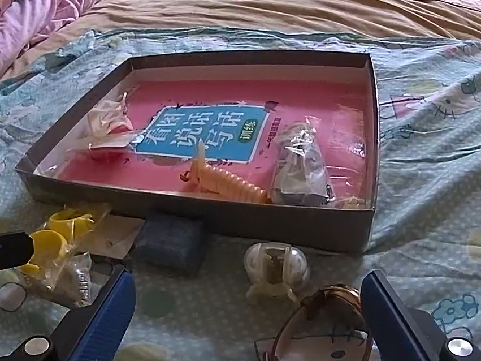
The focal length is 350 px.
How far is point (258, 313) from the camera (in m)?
0.192
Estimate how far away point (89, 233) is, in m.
0.226
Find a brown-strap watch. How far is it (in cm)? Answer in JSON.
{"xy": [319, 357], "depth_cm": 16.7}
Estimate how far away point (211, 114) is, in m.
0.342
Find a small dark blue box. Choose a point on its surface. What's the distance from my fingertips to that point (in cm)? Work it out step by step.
Where the fingertips would meet: at (250, 282), depth ≈ 12.9 cm
Small dark blue box: at (172, 241), depth ≈ 21.3 cm
Ahead = object depth - fingertip depth = 21.3 - 12.9 = 8.4 cm
Right of the fingertips ≈ -4.8 cm
Down from the fingertips ≈ -0.2 cm
Straight-line distance = √(ahead² + right² + down²) = √(8.4² + (-4.8)² + (-0.2)²) = 9.7 cm
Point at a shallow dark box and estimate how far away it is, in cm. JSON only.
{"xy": [251, 218], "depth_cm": 21.2}
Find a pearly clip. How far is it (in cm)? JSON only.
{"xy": [274, 267], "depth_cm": 18.3}
